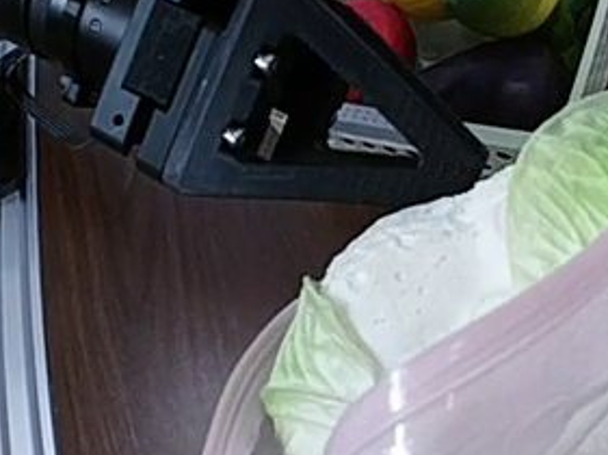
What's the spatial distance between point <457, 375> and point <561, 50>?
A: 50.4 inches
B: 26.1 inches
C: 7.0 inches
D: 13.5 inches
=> D
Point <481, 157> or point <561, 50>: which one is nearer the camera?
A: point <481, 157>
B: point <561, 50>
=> A
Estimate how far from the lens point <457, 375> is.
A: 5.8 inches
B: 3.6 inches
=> B
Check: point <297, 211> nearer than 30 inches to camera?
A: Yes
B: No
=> A
